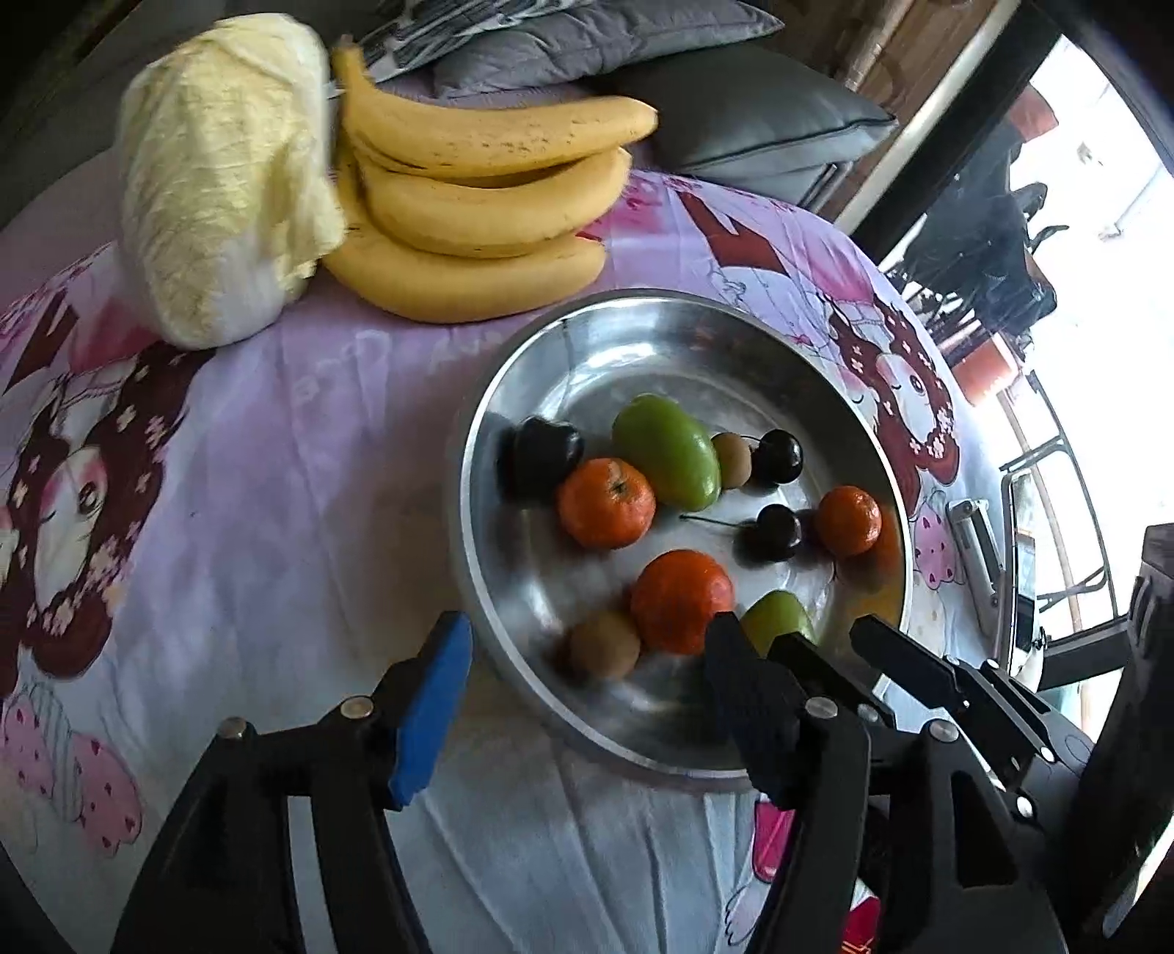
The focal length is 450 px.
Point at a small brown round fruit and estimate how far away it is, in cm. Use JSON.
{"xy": [605, 643], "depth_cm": 15.6}
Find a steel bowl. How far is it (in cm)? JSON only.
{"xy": [596, 352], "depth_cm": 21.2}
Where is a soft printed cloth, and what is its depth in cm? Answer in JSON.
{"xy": [221, 531], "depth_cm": 14.6}
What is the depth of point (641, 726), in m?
0.16
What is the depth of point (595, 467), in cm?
17.2
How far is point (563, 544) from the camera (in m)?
0.18
